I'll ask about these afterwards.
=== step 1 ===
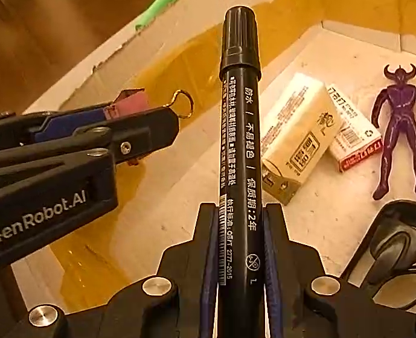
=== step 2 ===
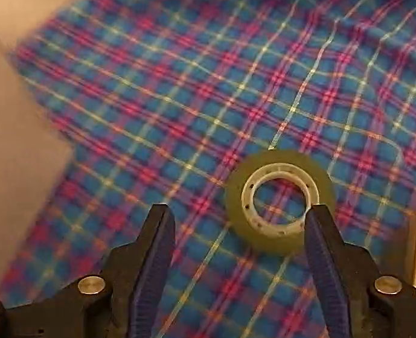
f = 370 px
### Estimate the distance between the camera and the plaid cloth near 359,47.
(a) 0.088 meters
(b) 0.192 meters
(b) 0.192 meters

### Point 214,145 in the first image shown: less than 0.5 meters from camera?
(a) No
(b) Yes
(b) Yes

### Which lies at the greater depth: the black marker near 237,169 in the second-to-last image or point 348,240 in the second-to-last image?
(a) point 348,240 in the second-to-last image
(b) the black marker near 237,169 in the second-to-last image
(a) point 348,240 in the second-to-last image

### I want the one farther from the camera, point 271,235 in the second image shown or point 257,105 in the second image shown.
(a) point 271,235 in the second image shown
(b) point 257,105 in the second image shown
(b) point 257,105 in the second image shown

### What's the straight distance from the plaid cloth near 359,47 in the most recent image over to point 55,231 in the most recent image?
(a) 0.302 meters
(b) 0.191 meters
(b) 0.191 meters

